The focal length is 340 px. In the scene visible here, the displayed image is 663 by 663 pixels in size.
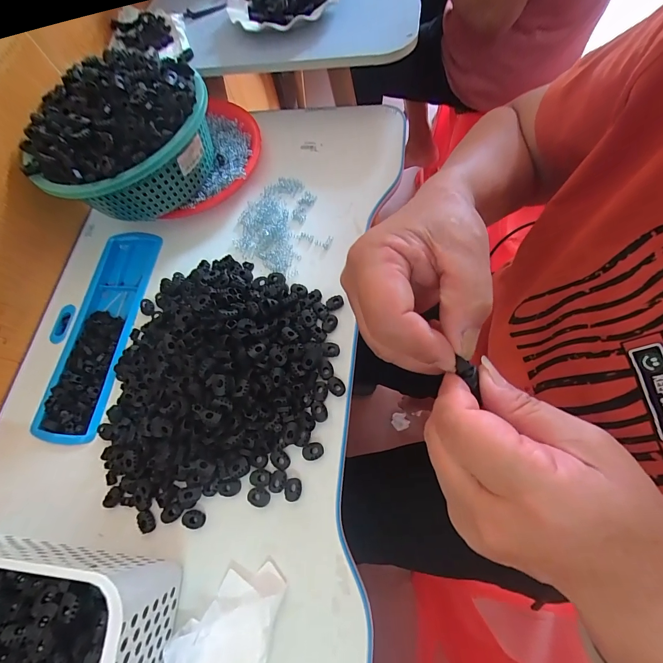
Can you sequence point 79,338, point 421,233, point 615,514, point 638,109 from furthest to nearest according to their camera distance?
1. point 79,338
2. point 638,109
3. point 421,233
4. point 615,514

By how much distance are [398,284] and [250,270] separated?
343mm

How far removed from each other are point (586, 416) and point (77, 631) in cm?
42.3

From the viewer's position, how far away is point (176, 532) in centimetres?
35.4

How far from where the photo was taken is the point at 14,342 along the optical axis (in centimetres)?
46.6

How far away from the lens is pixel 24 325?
0.481m

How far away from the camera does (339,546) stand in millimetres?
328

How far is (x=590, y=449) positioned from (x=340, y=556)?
26.8 cm

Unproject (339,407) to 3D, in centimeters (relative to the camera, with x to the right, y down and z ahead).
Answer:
(0.9, 8.3, 37.3)

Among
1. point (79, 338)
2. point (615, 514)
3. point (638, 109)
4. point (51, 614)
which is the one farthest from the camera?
point (79, 338)

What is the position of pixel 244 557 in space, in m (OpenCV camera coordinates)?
(-0.086, 0.223, 0.335)

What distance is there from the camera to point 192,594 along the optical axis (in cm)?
33.3

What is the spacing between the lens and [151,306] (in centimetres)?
46.0

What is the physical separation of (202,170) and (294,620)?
21.47 inches

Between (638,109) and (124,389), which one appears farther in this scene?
(124,389)

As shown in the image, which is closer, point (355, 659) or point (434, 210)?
point (434, 210)

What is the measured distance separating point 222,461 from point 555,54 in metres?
0.956

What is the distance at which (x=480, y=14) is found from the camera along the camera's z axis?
1.800 ft

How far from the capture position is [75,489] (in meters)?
0.389

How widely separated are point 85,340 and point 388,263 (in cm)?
47.6

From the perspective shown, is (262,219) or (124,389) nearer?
(124,389)

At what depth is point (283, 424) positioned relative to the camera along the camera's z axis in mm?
360

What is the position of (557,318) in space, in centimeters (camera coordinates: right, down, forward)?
(17.5, -1.0, 26.3)
